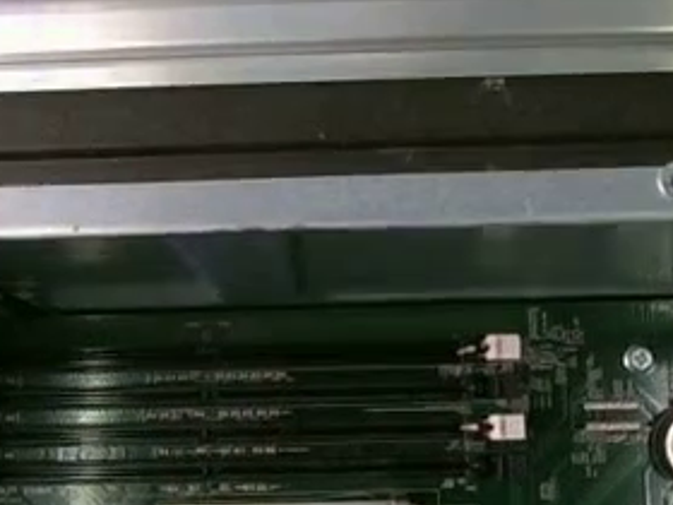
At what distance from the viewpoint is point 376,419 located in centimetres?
25.8

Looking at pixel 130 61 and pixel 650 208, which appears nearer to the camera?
pixel 650 208

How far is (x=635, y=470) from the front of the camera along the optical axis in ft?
0.84

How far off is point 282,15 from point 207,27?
24 mm

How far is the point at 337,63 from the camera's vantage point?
0.995ft

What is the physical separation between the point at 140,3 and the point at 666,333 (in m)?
0.19

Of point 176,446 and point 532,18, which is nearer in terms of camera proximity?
point 176,446

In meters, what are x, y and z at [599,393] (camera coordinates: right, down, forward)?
(0.072, 0.039, 0.261)

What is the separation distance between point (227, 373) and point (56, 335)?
0.162 feet

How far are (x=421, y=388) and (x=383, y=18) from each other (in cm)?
12.0

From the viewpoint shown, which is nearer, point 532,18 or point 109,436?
point 109,436

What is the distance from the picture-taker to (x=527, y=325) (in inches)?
10.40

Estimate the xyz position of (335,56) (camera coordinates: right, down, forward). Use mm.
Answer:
(-1, -61, 304)

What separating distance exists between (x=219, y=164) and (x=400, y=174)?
22 millimetres

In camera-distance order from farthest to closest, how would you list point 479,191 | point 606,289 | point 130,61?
point 130,61
point 606,289
point 479,191

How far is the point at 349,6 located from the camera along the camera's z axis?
12.02 inches

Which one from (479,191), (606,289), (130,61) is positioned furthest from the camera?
(130,61)

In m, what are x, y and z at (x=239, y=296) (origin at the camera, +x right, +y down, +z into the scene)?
(-0.025, 0.012, 0.248)

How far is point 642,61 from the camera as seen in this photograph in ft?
0.99

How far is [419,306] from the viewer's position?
0.26m

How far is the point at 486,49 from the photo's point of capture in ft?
1.00

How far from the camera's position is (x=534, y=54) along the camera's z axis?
0.30 metres
